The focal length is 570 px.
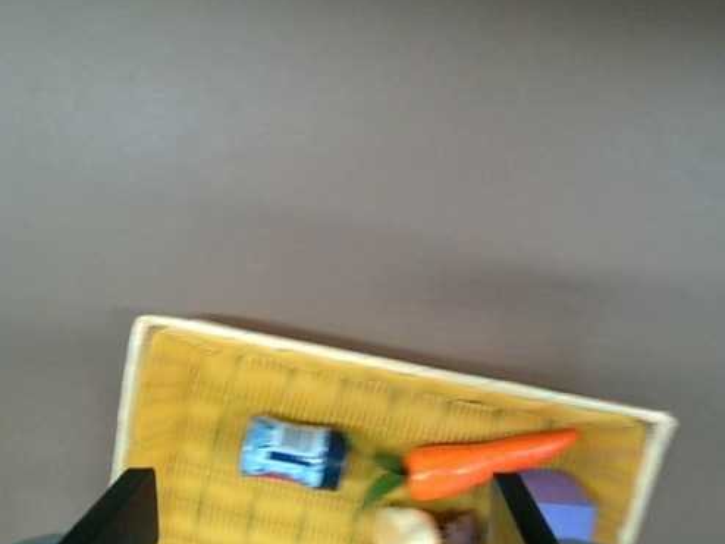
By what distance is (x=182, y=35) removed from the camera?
0.44m

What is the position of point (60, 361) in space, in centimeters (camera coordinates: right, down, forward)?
(-25.2, 7.5, 47.4)

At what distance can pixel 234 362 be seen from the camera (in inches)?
18.20

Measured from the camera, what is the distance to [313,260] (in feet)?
1.51

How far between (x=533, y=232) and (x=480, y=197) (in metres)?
0.05

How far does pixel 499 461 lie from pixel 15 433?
0.41 meters

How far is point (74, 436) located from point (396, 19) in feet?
1.42

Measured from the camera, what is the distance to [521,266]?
0.46 meters

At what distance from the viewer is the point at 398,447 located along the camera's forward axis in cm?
47.3

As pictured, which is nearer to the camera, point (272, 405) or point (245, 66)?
point (245, 66)

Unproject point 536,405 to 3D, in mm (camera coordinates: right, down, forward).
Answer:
(131, 101, 426)

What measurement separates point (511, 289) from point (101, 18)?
38.4 cm

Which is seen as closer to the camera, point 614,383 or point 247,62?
point 247,62

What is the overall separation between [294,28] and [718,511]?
0.54 metres

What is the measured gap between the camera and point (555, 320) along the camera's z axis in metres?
0.46

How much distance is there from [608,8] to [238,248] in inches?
13.44

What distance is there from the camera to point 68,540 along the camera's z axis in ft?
0.37

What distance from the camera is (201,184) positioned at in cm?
45.2

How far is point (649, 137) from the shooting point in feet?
1.45

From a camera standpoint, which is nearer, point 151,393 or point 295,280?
point 151,393

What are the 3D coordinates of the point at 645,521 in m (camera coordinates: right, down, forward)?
(0.246, 0.218, 0.486)
